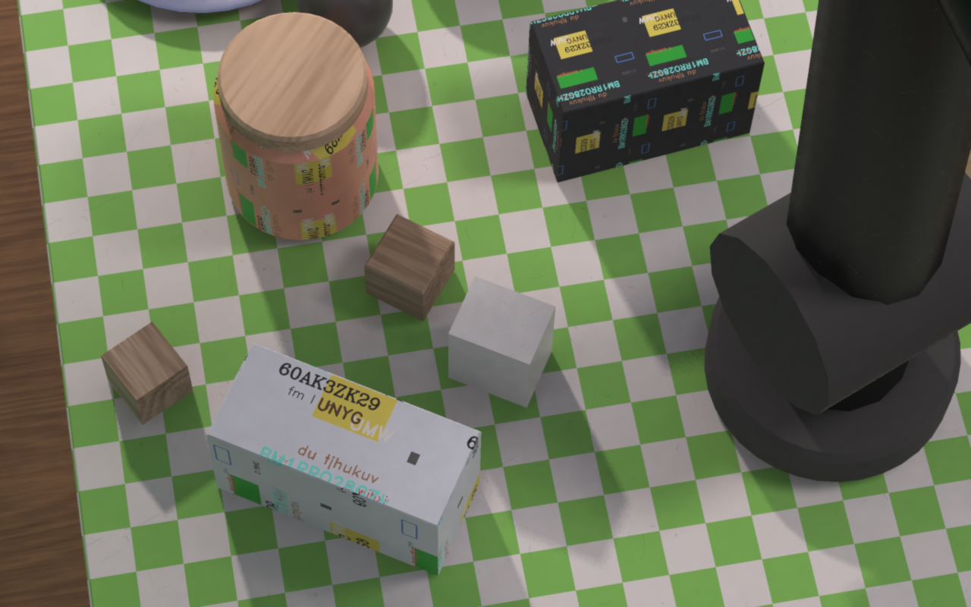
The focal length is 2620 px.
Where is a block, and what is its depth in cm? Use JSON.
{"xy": [410, 267], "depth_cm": 146.2}
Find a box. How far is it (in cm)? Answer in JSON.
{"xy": [345, 458], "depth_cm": 137.1}
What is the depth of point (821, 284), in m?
1.31
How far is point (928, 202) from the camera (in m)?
1.24
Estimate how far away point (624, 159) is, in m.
1.53
